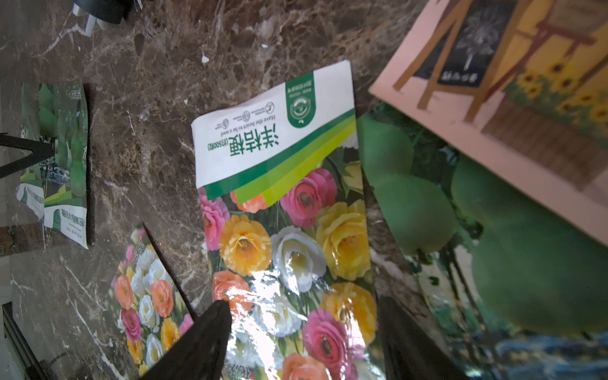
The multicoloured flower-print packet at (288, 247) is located 1.2 inches from the end effector's fingertips.
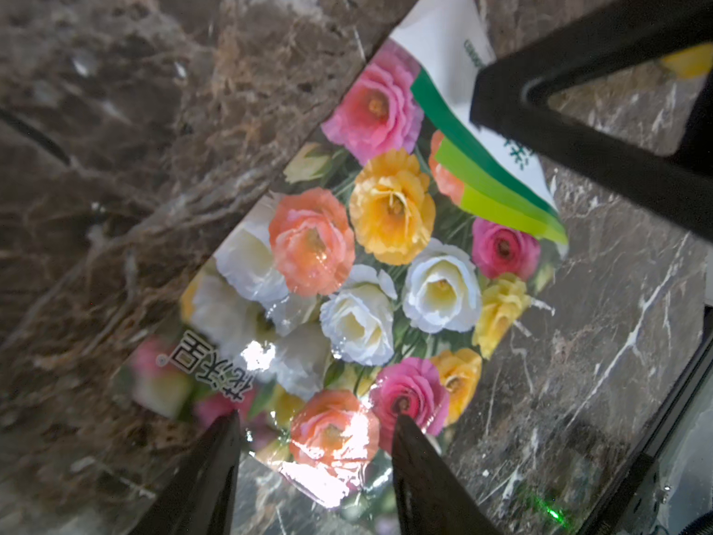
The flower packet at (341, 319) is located 1.3 inches from the end effector's fingertips.
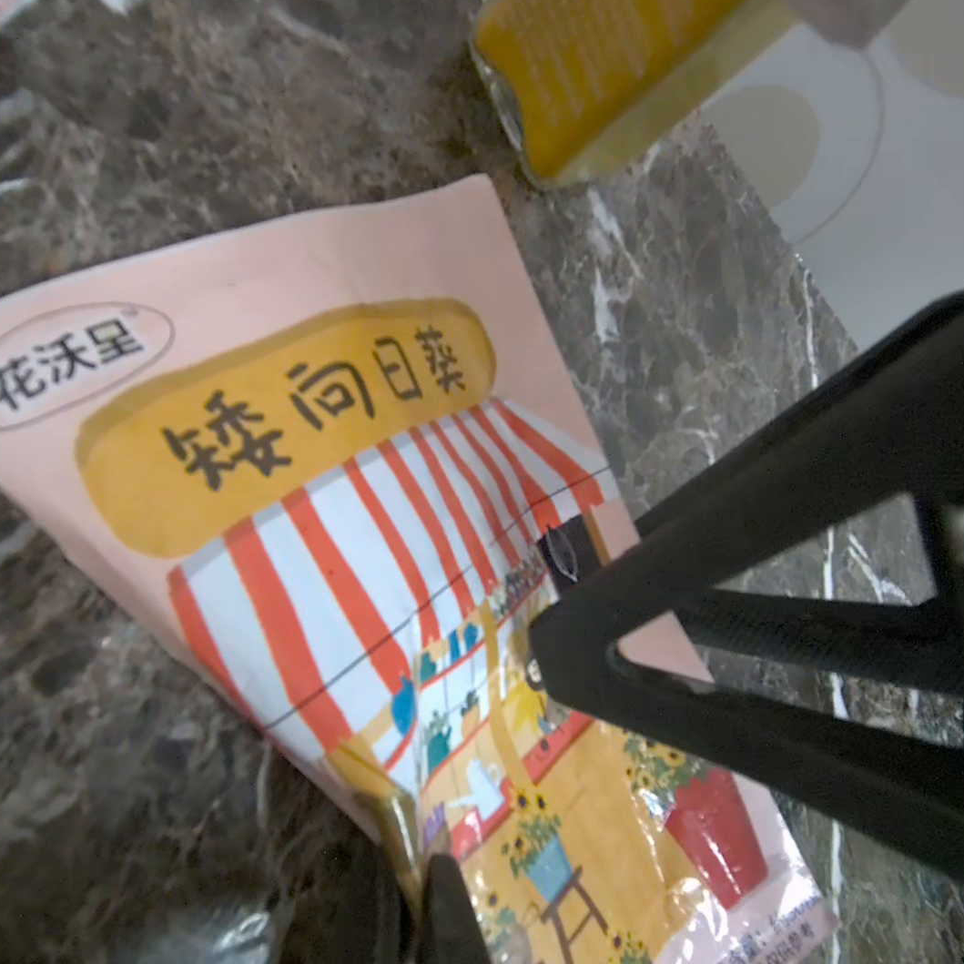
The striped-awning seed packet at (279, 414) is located 2.8 inches from the end effector's fingertips.
